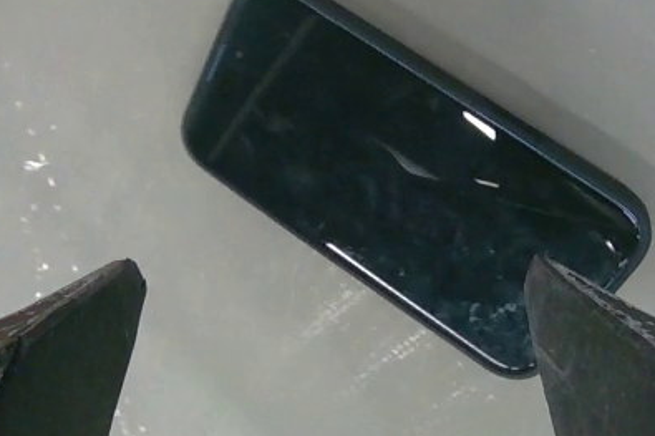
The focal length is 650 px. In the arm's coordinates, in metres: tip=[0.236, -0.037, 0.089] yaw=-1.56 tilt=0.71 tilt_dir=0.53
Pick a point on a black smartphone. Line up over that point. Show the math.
Black smartphone: pixel (395, 169)
Going straight down, the gripper lands at: (416, 196)
Offset right in the image: about -0.007 m
Offset up in the image: about 0.008 m
Image right, in the arm's axes = (cos(yaw), sin(yaw)) = (cos(-1.56), sin(-1.56)) = (0.011, -1.000)
Image up, in the arm's axes = (-sin(yaw), cos(yaw)) = (1.000, 0.011)
Move = offset right * image right + offset up * image up = -0.007 * (0.011, -1.000) + 0.008 * (1.000, 0.011) = (0.008, 0.007) m
New position = tip + move = (0.236, -0.037) + (0.008, 0.007) = (0.244, -0.030) m
Length of the move = sqrt(0.008^2 + 0.007^2) = 0.011 m
Lined up before the move (within 0.02 m)? 0.011 < 0.02, so yes
